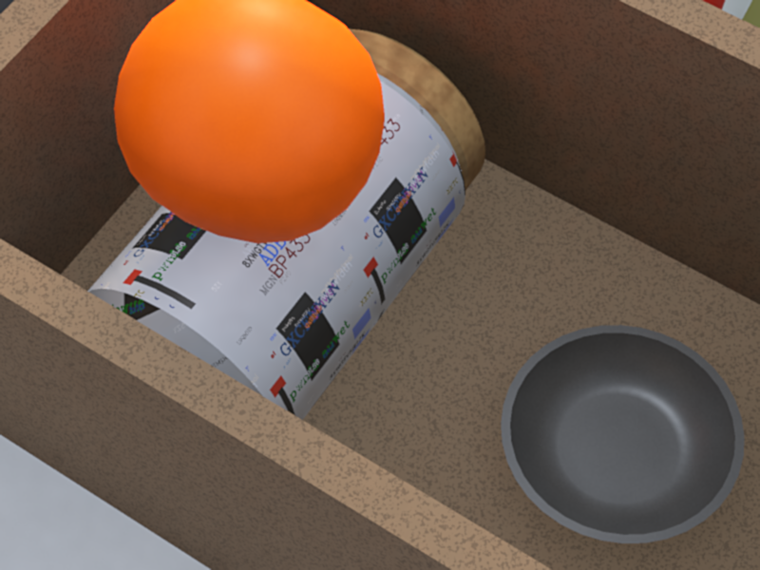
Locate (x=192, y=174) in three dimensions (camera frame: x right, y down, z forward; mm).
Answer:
(-52, -31, 486)

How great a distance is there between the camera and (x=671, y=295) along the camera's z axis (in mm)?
623

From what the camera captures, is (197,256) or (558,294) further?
(558,294)

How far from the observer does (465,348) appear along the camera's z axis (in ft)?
2.006

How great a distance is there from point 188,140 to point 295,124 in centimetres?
3.0

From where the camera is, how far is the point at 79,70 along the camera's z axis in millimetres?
567

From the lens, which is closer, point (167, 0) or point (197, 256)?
point (197, 256)

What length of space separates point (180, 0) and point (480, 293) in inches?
6.83

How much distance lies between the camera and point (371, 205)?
0.559 metres

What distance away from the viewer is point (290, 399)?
1.785 ft

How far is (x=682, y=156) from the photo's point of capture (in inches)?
22.90

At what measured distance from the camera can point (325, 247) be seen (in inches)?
21.58

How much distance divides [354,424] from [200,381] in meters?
0.132

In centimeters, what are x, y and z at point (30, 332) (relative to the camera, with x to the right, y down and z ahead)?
(-9.8, 1.3, 49.6)

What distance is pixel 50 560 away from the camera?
574mm

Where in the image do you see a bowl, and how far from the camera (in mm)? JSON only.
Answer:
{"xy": [622, 434], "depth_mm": 590}

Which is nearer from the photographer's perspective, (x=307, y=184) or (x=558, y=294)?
(x=307, y=184)
